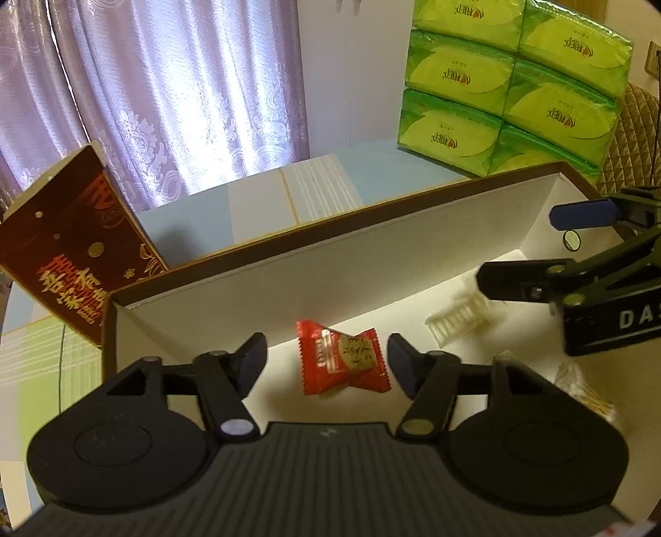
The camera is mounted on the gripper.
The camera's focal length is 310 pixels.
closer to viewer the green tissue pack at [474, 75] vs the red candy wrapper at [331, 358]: the red candy wrapper
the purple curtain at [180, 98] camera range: 910 mm
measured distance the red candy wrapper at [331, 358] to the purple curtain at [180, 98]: 1117 mm
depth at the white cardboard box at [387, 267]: 203 mm
